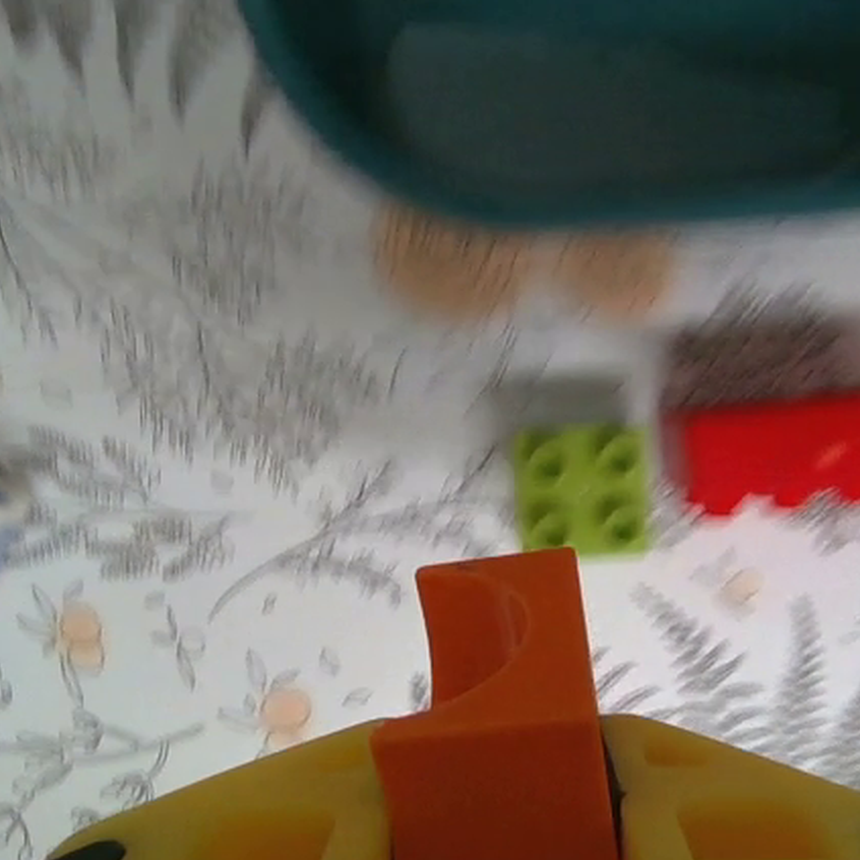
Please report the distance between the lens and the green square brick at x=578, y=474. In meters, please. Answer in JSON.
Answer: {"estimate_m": 0.18}
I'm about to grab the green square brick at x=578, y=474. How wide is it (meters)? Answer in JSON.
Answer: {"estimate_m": 0.03}
